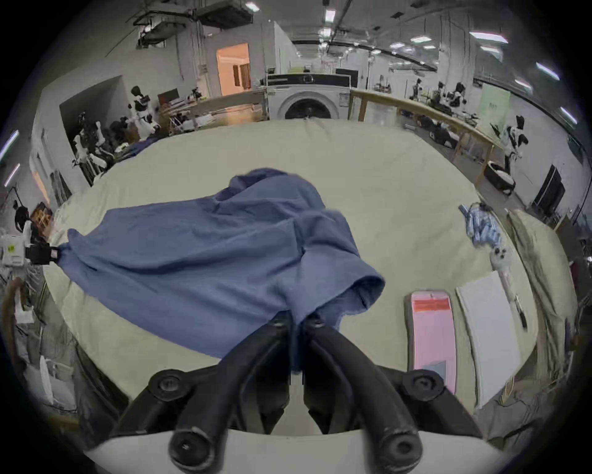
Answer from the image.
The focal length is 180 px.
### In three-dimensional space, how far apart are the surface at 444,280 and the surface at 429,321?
3.4 inches

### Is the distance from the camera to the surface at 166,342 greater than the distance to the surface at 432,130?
No

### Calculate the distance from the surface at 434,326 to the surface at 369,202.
9.6 inches

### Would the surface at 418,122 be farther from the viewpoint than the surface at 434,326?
Yes

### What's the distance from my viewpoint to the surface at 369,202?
12.6 inches

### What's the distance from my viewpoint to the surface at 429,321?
6.6 inches

